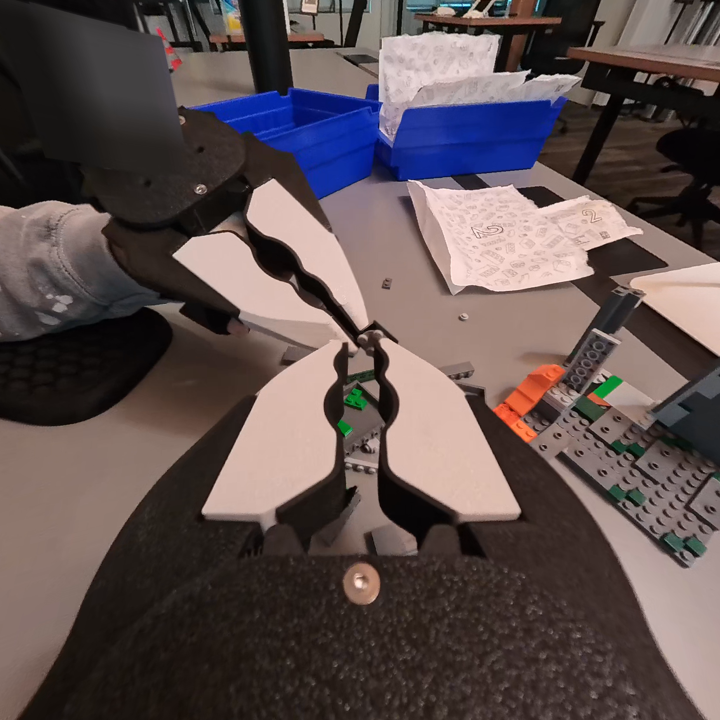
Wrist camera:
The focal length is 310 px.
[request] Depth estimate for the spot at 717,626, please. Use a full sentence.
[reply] The spot at 717,626 sits 0.156 metres from the camera.
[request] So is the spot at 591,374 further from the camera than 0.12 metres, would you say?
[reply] Yes.
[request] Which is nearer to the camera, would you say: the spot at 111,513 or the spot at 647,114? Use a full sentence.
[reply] Between the spot at 111,513 and the spot at 647,114, the one more in the foreground is the spot at 111,513.
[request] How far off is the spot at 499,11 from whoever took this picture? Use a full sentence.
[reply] The distance between the camera and the spot at 499,11 comes out to 2.411 metres.
